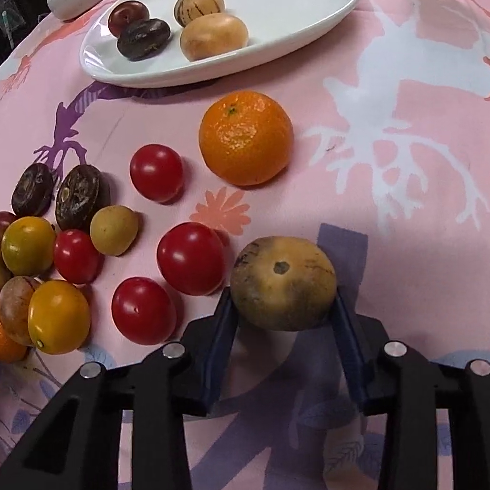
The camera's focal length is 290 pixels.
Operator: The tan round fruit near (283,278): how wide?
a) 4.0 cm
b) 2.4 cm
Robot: a) 4.0 cm
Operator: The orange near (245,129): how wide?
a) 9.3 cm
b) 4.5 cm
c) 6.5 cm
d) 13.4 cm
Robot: b) 4.5 cm
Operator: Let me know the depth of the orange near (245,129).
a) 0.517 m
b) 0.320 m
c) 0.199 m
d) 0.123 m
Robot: d) 0.123 m
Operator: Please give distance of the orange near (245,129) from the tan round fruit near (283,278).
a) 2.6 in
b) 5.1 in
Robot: a) 2.6 in
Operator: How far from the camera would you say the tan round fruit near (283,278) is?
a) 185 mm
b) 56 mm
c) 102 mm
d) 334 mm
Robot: c) 102 mm
